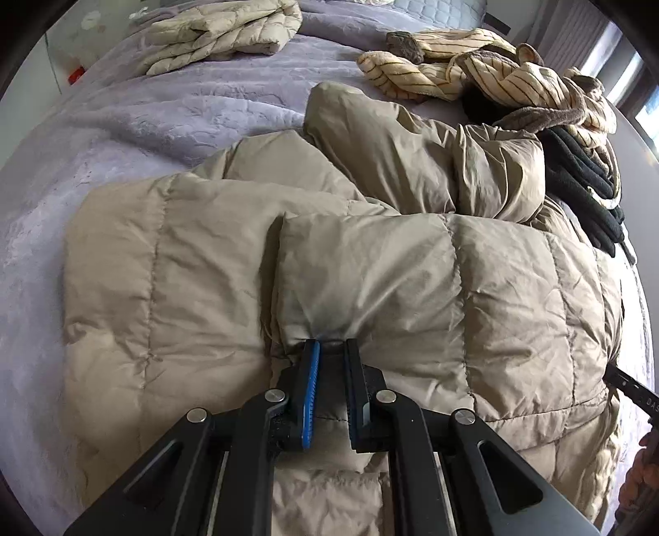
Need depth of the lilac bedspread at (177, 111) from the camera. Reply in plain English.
Roughly 7.9 inches from the viewpoint.
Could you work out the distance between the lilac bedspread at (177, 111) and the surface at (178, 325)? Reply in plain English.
It's about 10.1 inches.
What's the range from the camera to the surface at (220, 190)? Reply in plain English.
Its depth is about 4.4 inches.
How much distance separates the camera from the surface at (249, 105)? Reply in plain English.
Maybe 8.5 inches.
